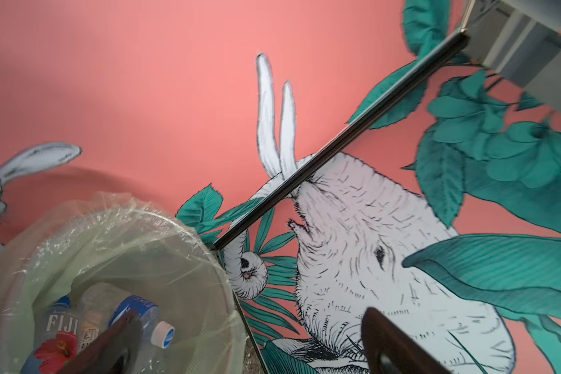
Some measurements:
(1) If you rotated the image a half turn, which side of the blue-labelled bottle seen at <147, 320> would the Fiji bottle seen at <58, 328> be on, right or left?
Solution: right
(2) A person stands in front of the camera, facing it. Which of their hands, left or right, is nearer to the blue-labelled bottle seen at <147, 320>?
Solution: right
(3) If only the gripper can be moved, which way, left or right, should it go in the camera image to line up with the Fiji bottle seen at <58, 328>?
Solution: left
